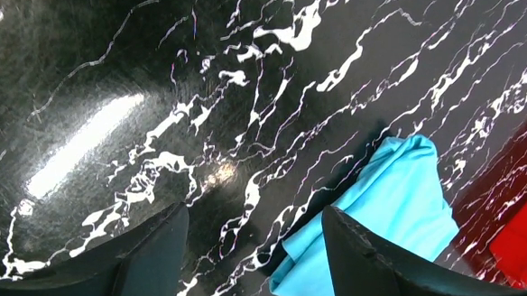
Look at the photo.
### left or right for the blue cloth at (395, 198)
right

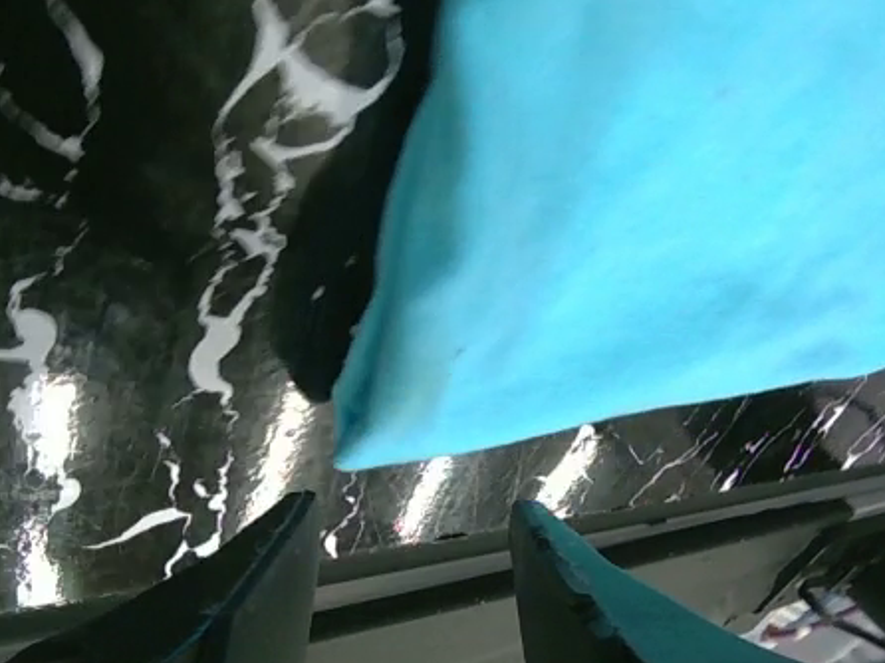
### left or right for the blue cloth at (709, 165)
right

